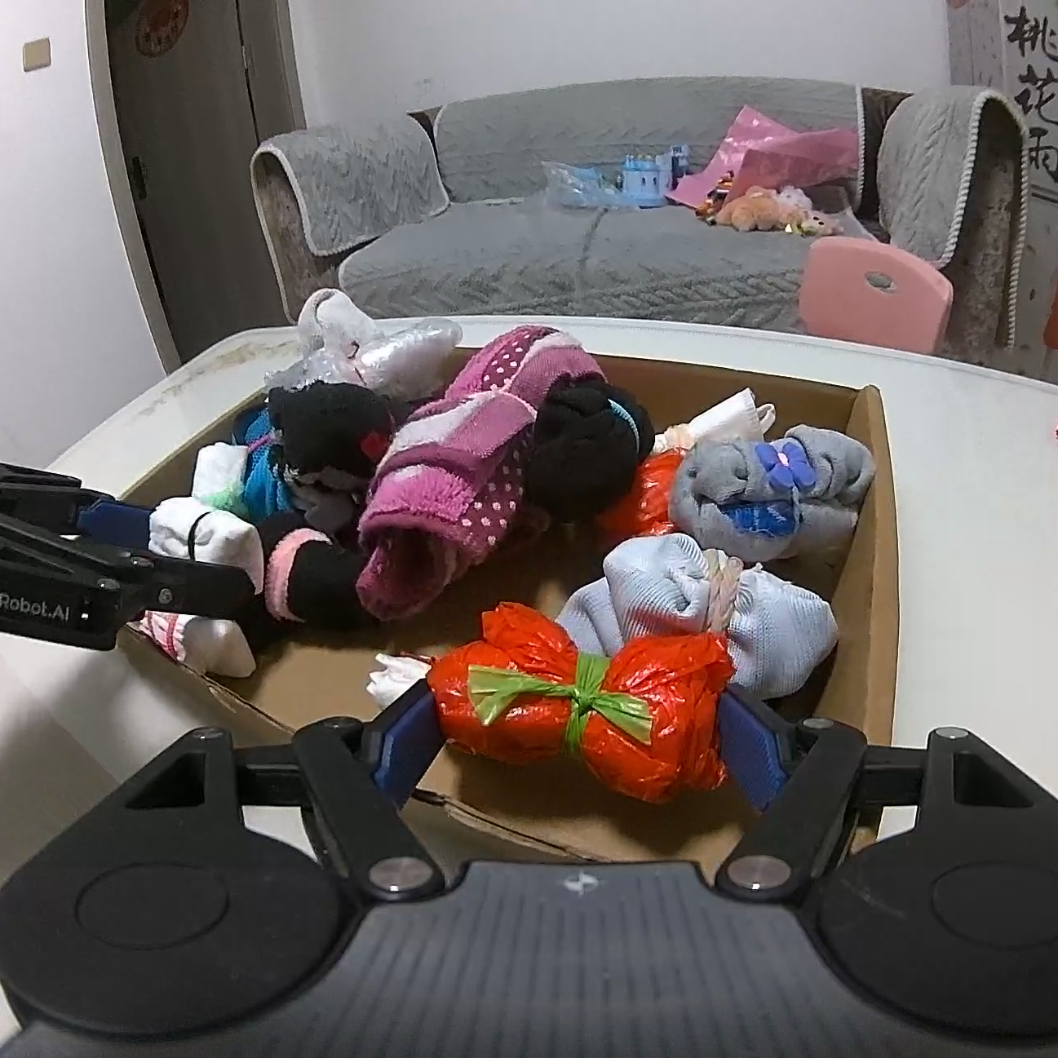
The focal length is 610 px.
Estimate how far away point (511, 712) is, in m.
0.127
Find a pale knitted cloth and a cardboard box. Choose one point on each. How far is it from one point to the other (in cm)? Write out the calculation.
Pale knitted cloth: at (657, 583), depth ~ 15.7 cm
Cardboard box: at (549, 807), depth ~ 16.7 cm
Offset across the image ~ 7.2 cm
Depth offset = 16.7 - 15.7 = 1.0 cm
Distance = sqrt(offset across the image**2 + depth offset**2) = sqrt(7.2**2 + 1.0**2) = 7.3 cm
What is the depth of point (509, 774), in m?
0.176
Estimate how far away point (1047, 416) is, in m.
0.317
